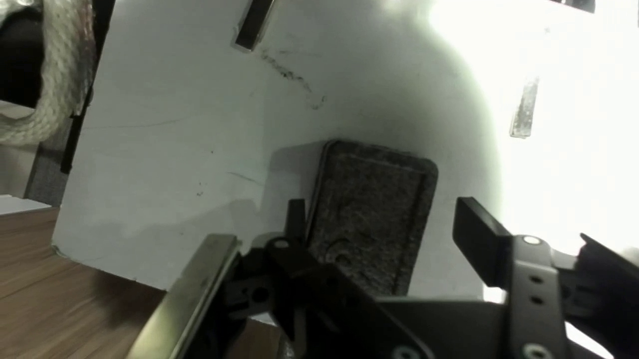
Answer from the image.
quick q: the thick braided sleeve located at 62,65 farther from cam than the dark rectangular block located at 374,185? True or false?

true

Pick the farther one: pixel 122,123 or pixel 421,201.

pixel 122,123

i need the depth for the white plate located at 150,164

approx. 19.6 cm

how far is it the thick braided sleeve located at 62,65 to the white plate located at 150,164

approx. 7.9 cm

Guess how far pixel 590,30 is from the lens.

approx. 18.1 cm

